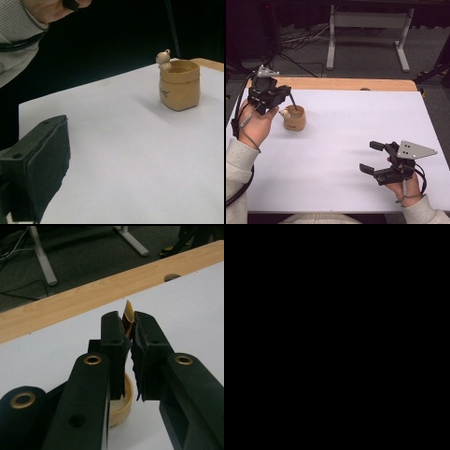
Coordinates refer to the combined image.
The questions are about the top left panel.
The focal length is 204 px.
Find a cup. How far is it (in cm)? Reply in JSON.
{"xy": [180, 86], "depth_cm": 36.1}
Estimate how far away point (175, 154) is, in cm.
28.7
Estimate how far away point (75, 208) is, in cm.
23.2
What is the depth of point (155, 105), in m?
0.420
